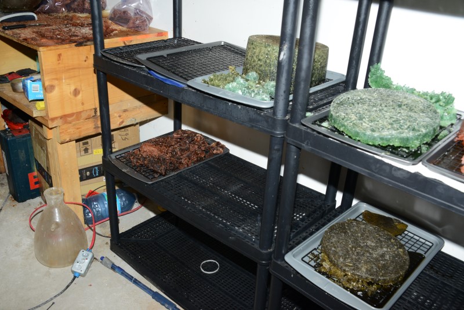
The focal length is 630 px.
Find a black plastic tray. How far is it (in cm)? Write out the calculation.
Location: (144, 170)
Opposite edges: (114, 164), (228, 151)
Apparent size = sqrt((228 - 114)**2 + (164 - 151)**2) = 115 px
Actual size ~ 37.4 cm
Distance from the camera = focal length * actual size / apparent size = 630 * 37.4 / 115 = 204.9 cm
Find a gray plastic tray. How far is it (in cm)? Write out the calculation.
Location: (373, 148)
Opposite edges: (301, 122), (433, 150)
Apparent size = sqrt((433 - 301)**2 + (150 - 122)**2) = 135 px
Actual size ~ 31.3 cm
Distance from the camera = focal length * actual size / apparent size = 630 * 31.3 / 135 = 146.1 cm
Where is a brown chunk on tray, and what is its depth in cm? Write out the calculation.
Location: (174, 151)
Opposite edges: (129, 158), (223, 144)
Apparent size = sqrt((223 - 129)**2 + (158 - 144)**2) = 95 px
Actual size ~ 31.9 cm
Distance from the camera = focal length * actual size / apparent size = 630 * 31.9 / 95 = 211.5 cm
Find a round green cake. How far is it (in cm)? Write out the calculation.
Location: (384, 117)
Opposite edges: (330, 110), (439, 124)
Apparent size = sqrt((439 - 330)**2 + (124 - 110)**2) = 110 px
Actual size ~ 26.0 cm
Distance from the camera = focal length * actual size / apparent size = 630 * 26.0 / 110 = 148.9 cm
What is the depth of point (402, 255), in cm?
166.1
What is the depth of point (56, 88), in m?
2.132
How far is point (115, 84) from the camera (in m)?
2.280
